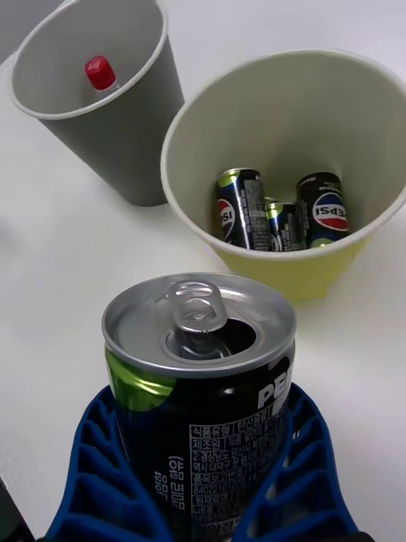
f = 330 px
(1) How far from the point at <128, 262> is the point at <67, 52>?
[1] 0.564 m
[2] 0.155 m
[3] 0.295 m
[4] 1.078 m
Solution: [3]
(2) Estimate, in the real 3D scene, the distance from the point at <341, 159> to the point at <324, 383>.
[1] 0.260 m
[2] 0.500 m
[3] 1.851 m
[4] 0.962 m
Solution: [1]
(3) What's the depth to the point at <324, 383>?
[1] 0.099 m
[2] 0.198 m
[3] 0.397 m
[4] 0.792 m
Solution: [3]
(4) I want to know how far the point at <30, 439> is from the camera.
[1] 0.319 m
[2] 0.458 m
[3] 0.155 m
[4] 0.222 m
Solution: [2]
(5) Is it the point at <128, 262> or the point at <369, 203> that's closer to the camera?
[1] the point at <369, 203>
[2] the point at <128, 262>
Solution: [1]
(6) What's the range from the camera to the point at <341, 159>?
[1] 0.191 m
[2] 0.366 m
Solution: [2]
